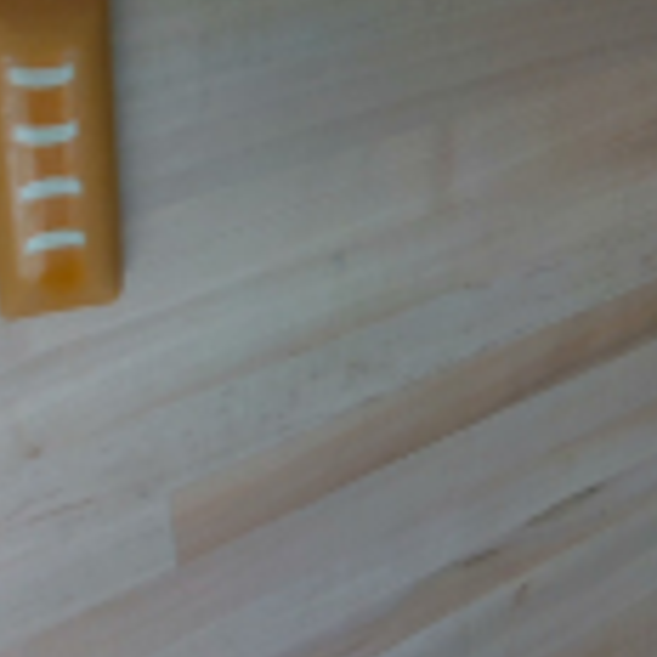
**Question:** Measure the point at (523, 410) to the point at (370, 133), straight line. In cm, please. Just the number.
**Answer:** 17.5

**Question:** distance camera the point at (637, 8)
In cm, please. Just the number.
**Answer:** 36.4

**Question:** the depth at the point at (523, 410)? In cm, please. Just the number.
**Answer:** 42.9

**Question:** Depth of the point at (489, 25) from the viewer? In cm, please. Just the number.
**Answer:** 33.5

